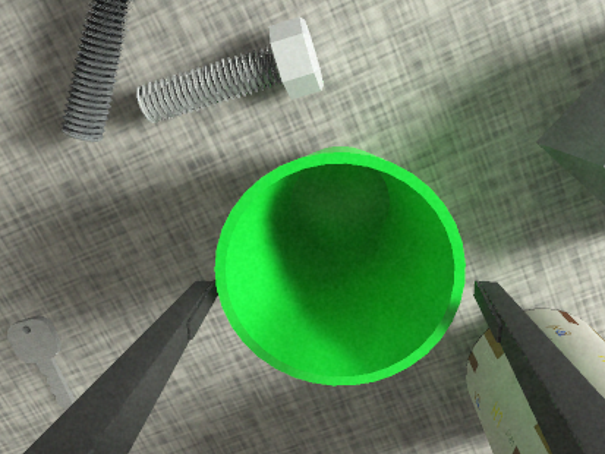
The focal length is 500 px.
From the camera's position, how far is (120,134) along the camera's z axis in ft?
0.726

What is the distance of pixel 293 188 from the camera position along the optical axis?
21.8cm

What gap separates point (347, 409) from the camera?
254mm

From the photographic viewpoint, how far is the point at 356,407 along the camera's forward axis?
9.99 inches

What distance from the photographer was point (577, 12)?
0.629ft

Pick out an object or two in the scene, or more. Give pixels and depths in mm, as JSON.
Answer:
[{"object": "cup", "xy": [340, 268], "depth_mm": 209}, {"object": "key", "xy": [41, 353], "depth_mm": 254}, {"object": "bolt", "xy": [239, 75], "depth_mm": 190}]

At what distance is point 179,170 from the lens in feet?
0.736

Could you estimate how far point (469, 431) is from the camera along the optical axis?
0.830 feet

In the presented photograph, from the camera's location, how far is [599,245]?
219 millimetres
